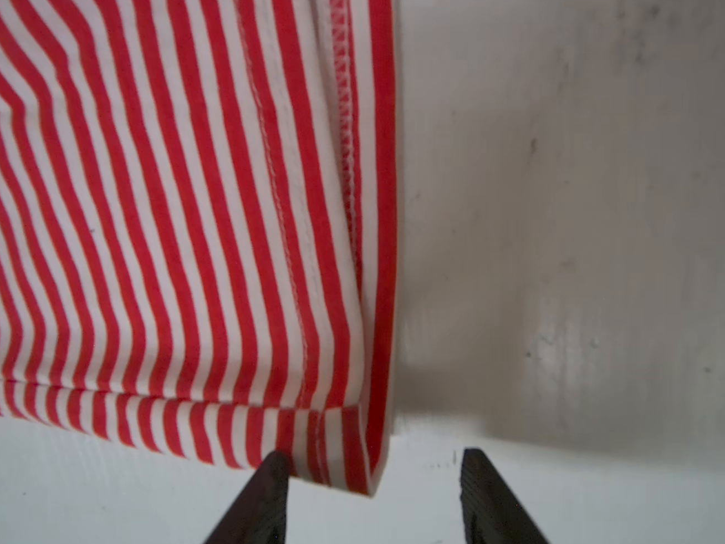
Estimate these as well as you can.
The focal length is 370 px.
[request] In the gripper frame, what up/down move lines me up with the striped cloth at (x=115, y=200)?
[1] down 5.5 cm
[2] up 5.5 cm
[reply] 2
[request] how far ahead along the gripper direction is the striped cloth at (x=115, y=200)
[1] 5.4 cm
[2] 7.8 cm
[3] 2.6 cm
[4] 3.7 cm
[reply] 4
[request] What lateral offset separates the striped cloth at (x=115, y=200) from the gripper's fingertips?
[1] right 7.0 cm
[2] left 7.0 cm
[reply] 2
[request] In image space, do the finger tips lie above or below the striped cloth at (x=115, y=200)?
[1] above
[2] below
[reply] 2
